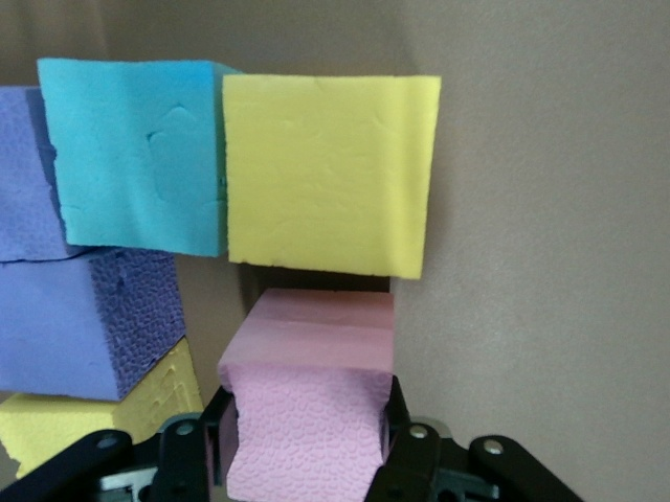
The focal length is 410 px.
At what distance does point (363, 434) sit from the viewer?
0.431ft

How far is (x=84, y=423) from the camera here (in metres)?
0.164

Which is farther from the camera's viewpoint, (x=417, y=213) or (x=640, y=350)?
(x=640, y=350)

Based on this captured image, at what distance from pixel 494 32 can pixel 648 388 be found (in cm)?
17.3

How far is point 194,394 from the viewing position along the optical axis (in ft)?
0.729

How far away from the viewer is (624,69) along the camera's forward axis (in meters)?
0.152

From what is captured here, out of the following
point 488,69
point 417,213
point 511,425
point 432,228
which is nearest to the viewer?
point 417,213

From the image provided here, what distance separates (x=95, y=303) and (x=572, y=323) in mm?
201

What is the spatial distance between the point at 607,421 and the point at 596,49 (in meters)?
0.168

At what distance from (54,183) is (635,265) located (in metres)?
0.230

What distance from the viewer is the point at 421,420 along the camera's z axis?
0.691 ft

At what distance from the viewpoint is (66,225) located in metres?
0.141

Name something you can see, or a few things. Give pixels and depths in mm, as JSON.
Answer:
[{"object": "pink block", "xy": [309, 419], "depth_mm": 132}, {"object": "yellow block", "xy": [330, 173], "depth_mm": 121}, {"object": "light blue block", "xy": [137, 157], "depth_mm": 129}]

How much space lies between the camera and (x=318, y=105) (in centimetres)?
11.7

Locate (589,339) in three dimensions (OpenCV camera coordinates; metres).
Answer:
(0.115, 0.039, 0.185)

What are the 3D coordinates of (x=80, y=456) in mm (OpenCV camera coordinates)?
(-65, 50, 101)

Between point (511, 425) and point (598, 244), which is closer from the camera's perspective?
point (598, 244)

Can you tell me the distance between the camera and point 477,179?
0.172 meters
